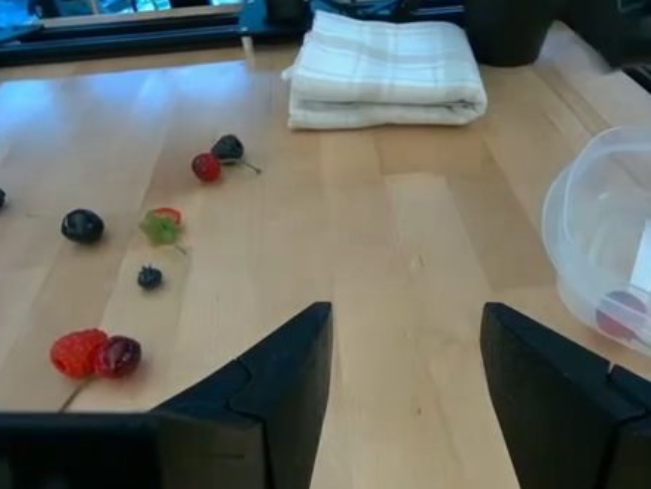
The width across the berry near column 75, row 348 works out to 2cm.
In this image, the depth of the berry near column 75, row 348 is roughly 25cm.
